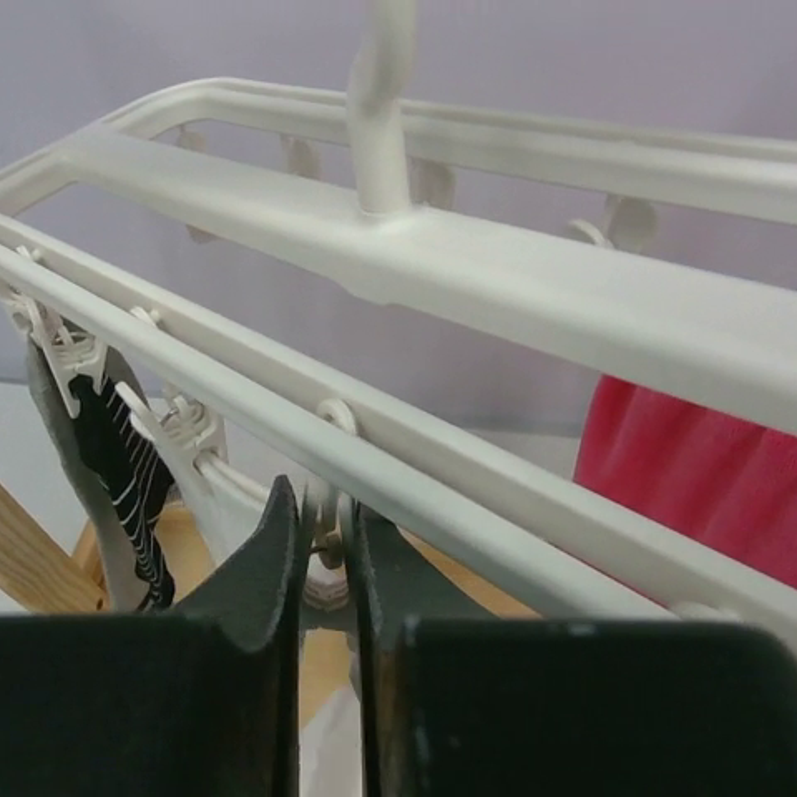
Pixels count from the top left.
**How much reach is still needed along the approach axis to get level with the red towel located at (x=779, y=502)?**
61 mm

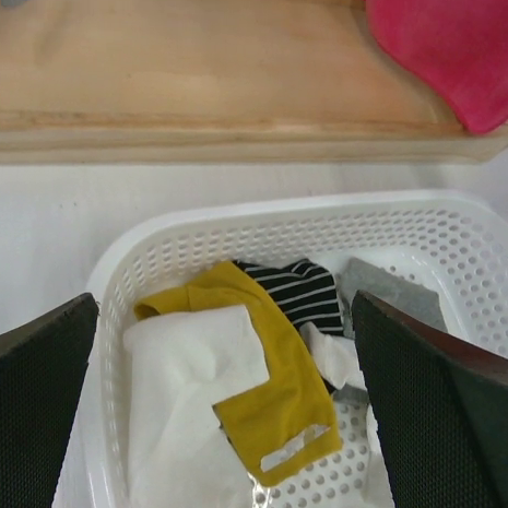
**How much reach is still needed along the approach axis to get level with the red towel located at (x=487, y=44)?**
327 mm

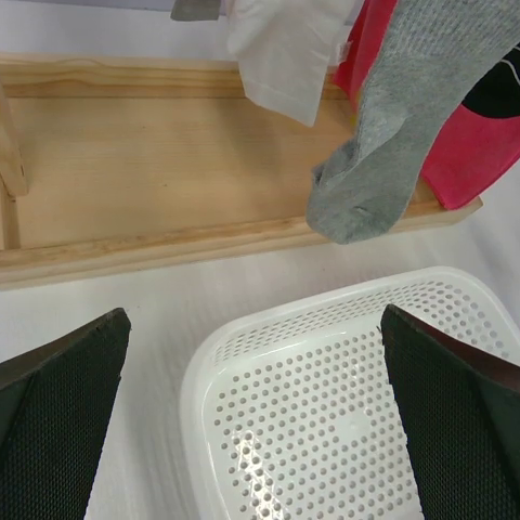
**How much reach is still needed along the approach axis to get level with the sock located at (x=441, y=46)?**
98 mm

